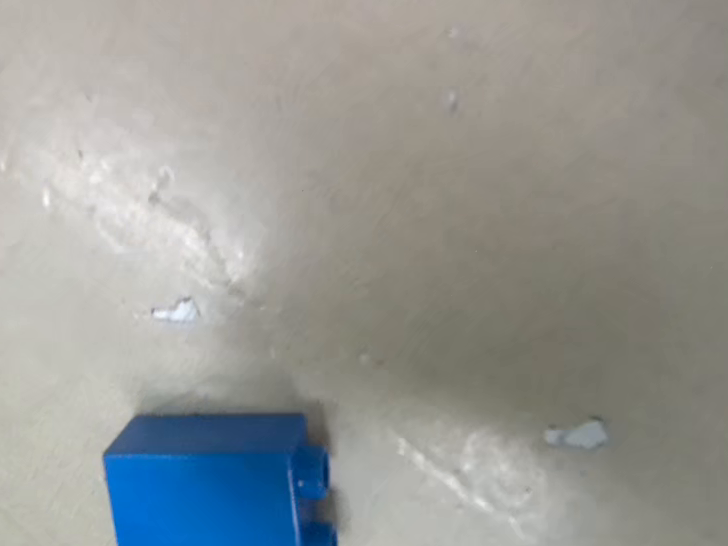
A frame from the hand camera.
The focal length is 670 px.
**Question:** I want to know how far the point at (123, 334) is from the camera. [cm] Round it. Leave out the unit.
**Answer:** 14

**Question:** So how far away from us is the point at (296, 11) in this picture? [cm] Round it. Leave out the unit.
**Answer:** 12

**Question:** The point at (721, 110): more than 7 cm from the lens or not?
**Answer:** yes

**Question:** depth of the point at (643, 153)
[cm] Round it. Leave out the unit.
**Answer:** 12

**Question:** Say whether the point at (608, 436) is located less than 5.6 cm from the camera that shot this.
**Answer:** no

